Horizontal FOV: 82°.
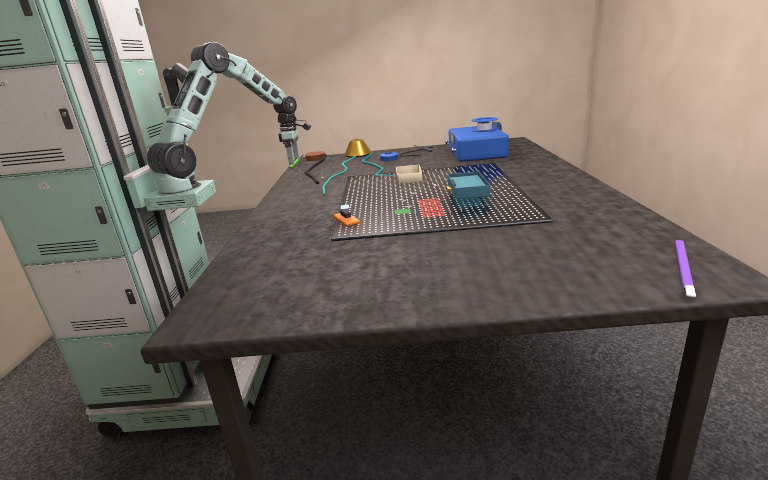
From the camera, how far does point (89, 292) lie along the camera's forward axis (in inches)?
59.58

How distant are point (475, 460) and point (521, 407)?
0.323 metres

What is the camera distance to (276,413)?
6.033ft

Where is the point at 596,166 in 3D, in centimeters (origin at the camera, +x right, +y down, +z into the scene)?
(200.3, -69.3, 413.9)

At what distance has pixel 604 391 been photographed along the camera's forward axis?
178.7cm

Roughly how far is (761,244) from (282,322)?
2.597 m

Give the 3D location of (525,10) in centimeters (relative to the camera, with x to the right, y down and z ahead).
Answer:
(123.8, -200.9, 384.3)

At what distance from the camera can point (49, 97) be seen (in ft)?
4.145

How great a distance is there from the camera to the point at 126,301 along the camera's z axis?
1.528 meters

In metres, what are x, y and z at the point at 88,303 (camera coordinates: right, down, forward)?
(-1.030, 0.221, 1.530)

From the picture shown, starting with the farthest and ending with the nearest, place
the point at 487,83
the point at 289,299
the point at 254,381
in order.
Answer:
the point at 487,83 → the point at 254,381 → the point at 289,299

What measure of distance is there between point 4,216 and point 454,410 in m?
1.717

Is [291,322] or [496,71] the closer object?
[291,322]

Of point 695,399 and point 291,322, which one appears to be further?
point 695,399

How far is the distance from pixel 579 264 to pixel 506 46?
10.884 ft

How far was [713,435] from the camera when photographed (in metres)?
1.551

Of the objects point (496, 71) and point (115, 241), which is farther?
point (496, 71)

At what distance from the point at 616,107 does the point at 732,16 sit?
1.291 m

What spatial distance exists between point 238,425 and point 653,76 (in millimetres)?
3471

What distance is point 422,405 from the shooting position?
71.11 inches

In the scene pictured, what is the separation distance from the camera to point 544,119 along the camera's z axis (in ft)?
13.804

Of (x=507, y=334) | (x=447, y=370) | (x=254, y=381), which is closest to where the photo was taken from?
(x=507, y=334)

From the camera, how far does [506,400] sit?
5.872ft
